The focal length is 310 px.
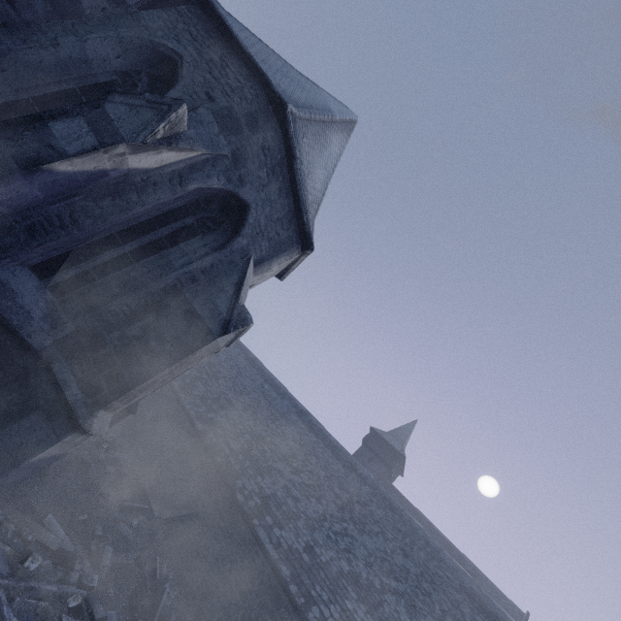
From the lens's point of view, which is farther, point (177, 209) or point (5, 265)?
point (177, 209)

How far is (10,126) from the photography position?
3.15m

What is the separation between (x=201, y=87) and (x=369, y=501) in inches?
721

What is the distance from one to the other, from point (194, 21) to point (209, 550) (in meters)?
15.1

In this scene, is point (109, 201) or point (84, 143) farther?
point (109, 201)

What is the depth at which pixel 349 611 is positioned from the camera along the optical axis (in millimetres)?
10242

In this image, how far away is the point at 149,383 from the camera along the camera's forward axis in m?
5.32

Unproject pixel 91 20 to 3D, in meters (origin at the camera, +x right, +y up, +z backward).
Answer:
(-3.42, 4.53, -4.85)

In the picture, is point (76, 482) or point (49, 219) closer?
point (49, 219)

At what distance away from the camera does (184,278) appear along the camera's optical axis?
5938mm

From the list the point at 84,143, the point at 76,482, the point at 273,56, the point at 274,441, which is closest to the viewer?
the point at 84,143

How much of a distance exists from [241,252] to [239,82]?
2925mm

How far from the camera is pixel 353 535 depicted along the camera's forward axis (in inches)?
528

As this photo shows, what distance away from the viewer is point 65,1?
459 centimetres

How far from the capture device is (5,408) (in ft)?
15.1

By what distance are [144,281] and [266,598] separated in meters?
10.9

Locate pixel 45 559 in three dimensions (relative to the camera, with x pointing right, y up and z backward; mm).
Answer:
(-4637, -4349, -5426)

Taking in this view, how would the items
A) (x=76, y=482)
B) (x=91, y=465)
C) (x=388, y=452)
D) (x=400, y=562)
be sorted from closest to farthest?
(x=76, y=482)
(x=91, y=465)
(x=400, y=562)
(x=388, y=452)

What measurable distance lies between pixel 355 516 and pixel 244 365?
13.7 m

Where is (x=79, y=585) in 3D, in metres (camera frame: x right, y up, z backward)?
(-4.08, -4.86, -5.48)

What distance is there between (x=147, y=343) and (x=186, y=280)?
136cm

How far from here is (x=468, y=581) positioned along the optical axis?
1416 centimetres

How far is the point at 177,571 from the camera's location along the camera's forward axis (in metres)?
10.6
